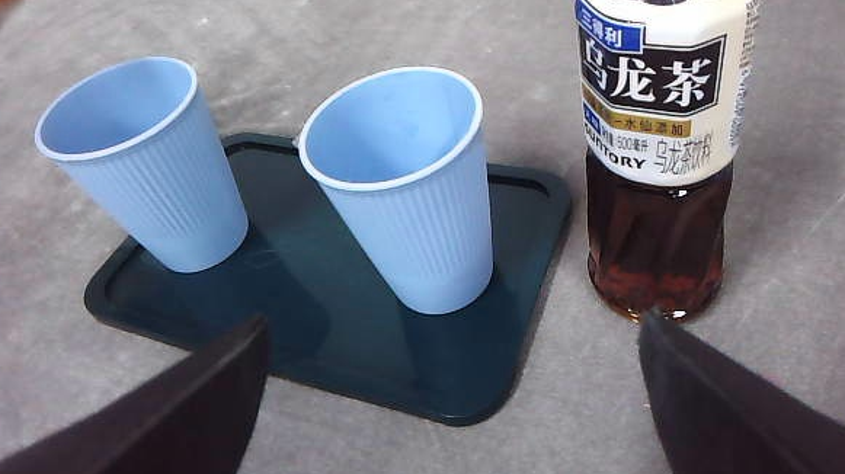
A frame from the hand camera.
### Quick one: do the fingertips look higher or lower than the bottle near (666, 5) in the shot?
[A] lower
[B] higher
A

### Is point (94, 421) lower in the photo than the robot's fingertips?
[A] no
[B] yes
B

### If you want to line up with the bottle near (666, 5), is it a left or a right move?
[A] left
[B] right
B

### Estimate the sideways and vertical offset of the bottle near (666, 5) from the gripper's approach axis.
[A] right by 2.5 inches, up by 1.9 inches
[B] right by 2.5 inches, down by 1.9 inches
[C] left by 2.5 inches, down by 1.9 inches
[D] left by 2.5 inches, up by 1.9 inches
A

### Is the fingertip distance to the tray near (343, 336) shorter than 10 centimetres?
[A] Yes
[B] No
B

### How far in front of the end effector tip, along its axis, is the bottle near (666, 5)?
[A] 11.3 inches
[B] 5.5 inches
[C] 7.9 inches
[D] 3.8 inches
D

